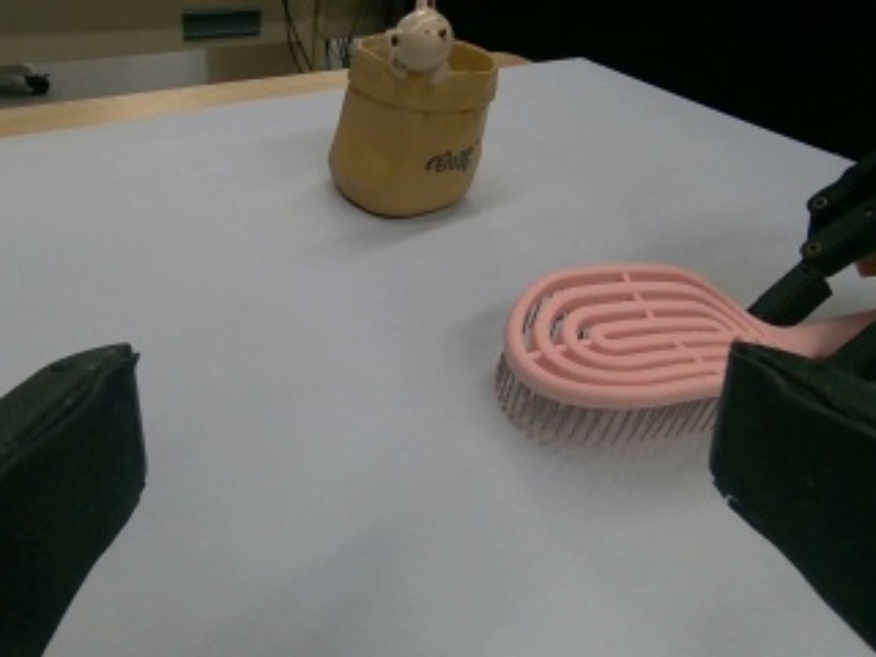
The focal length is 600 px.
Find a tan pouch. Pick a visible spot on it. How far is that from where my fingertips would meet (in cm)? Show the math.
Where the fingertips would meet: at (415, 368), depth ≈ 11.4 cm
Tan pouch: at (414, 127), depth ≈ 29.2 cm
Forward = object depth - fingertip depth = 29.2 - 11.4 = 17.8 cm
Right of the fingertips ≈ 1.5 cm
Down from the fingertips ≈ -10.7 cm
Straight-line distance = √(forward² + right² + down²) = √(17.8² + 1.5² + (-10.7)²) = 20.8 cm
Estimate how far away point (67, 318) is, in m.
0.231
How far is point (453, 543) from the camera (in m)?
0.178
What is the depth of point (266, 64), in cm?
176.9
